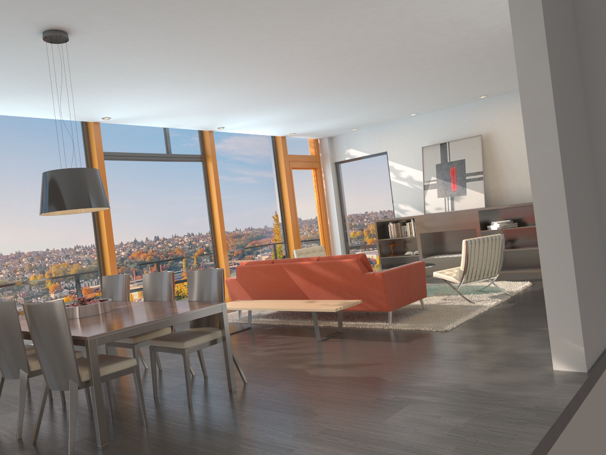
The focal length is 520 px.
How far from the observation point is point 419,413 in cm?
328

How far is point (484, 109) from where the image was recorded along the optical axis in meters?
9.67

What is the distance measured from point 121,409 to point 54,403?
0.81 meters

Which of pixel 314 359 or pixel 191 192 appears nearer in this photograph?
pixel 314 359

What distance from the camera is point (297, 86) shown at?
7.23m

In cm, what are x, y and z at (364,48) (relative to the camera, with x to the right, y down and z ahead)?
(69, -197, 594)

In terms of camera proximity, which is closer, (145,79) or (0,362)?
(0,362)

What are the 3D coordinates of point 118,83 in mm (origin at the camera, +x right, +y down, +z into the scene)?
(-2160, -1623, 6130)

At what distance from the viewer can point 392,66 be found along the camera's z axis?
6.80 m

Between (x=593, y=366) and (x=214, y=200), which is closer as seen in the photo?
(x=593, y=366)

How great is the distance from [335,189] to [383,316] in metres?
5.86

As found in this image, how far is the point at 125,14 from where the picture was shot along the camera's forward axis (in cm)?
432

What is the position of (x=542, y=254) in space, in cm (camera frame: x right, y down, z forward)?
(172, 23, 377)

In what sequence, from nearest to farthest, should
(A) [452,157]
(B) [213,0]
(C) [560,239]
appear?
(C) [560,239] < (B) [213,0] < (A) [452,157]

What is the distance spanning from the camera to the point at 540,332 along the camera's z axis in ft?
15.9

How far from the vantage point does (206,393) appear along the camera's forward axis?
4220 millimetres

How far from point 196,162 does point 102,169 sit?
1.97 metres

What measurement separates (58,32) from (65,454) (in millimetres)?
3339

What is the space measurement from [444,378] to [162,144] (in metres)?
6.62

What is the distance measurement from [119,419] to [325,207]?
850 cm

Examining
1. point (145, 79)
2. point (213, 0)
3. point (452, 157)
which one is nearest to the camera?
point (213, 0)

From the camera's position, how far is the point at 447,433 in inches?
115

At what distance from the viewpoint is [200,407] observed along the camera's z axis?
389cm
